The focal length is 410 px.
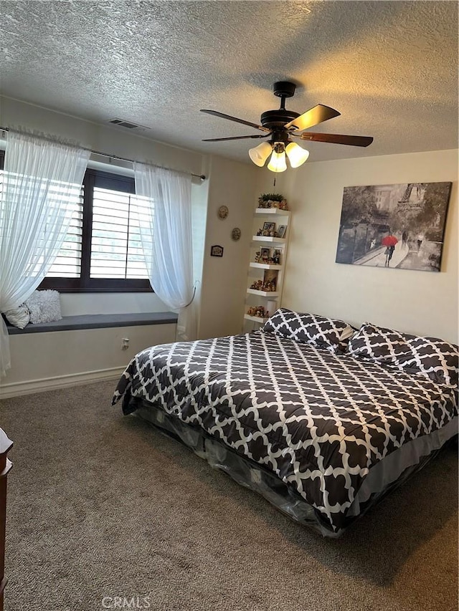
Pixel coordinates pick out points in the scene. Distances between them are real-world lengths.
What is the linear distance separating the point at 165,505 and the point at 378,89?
2760 mm

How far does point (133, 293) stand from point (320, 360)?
7.61 ft

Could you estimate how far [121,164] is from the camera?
4.04 meters

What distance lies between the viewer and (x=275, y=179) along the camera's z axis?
16.0ft

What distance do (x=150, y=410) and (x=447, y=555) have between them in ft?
6.97

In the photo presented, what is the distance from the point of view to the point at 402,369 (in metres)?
3.40

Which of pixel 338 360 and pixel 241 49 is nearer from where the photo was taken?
pixel 241 49

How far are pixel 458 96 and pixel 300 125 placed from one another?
101 cm

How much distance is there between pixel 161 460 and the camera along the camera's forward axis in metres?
2.82

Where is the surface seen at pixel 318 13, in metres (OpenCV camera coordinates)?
(0.38, -1.25, 1.76)

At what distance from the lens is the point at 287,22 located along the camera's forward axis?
6.07ft

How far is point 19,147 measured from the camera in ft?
10.9

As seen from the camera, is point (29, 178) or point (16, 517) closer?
point (16, 517)

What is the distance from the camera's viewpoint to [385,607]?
181cm

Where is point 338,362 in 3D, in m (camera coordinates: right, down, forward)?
(0.93, 0.48, 3.52)

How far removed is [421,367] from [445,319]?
64cm

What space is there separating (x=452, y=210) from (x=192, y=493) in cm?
313

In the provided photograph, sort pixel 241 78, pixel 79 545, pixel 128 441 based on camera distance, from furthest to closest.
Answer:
pixel 128 441 → pixel 241 78 → pixel 79 545

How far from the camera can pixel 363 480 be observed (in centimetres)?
211

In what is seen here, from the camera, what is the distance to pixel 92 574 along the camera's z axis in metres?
1.84

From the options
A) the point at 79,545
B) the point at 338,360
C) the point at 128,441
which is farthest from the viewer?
the point at 338,360

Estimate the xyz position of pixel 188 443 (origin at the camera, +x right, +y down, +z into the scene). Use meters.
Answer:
(-0.30, 0.99, 2.96)

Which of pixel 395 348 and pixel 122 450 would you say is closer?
pixel 122 450
